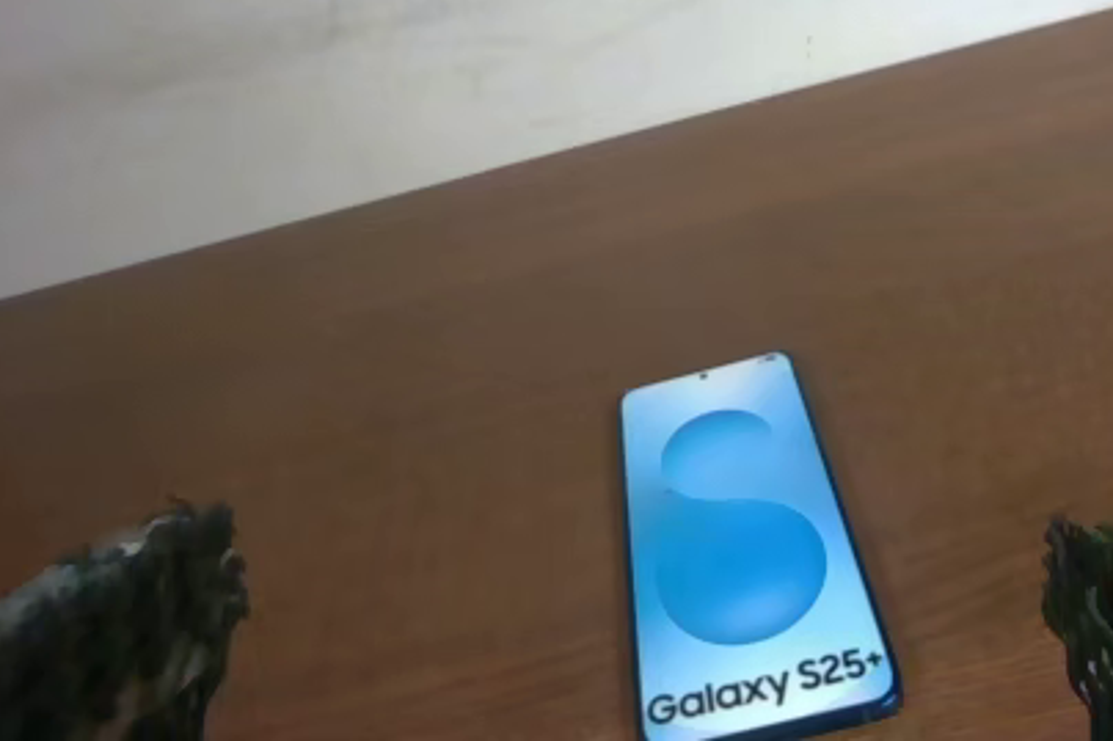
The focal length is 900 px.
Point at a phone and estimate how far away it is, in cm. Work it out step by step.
Pixel: (756, 621)
Edge pixels: (631, 584), (848, 530)
Apparent size = √((848 - 631)² + (584 - 530)²) = 224 px
Real size ≈ 7.4 cm
Depth = focal length · real size / apparent size = 900 · 7.4 / 224 = 29.7 cm
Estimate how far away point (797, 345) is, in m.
0.392
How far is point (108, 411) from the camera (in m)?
0.483
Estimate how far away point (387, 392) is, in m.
0.437
